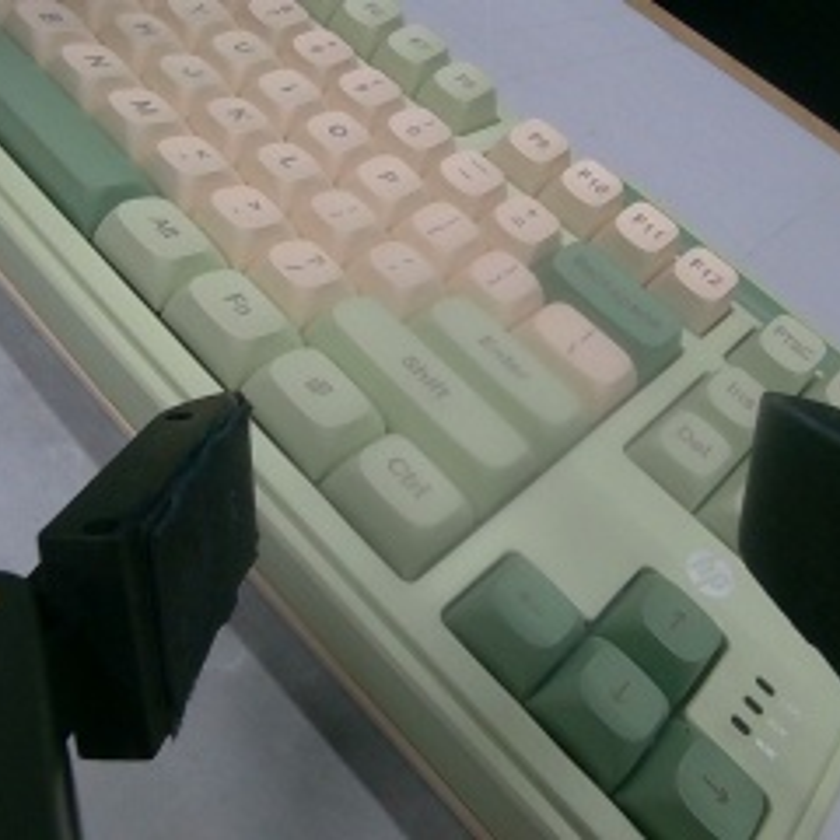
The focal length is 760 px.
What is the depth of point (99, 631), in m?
0.066
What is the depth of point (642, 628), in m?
0.127
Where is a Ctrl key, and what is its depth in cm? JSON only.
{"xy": [393, 491], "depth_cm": 12.8}
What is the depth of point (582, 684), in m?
0.117
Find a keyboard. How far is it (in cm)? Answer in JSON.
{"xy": [257, 197], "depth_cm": 16.3}
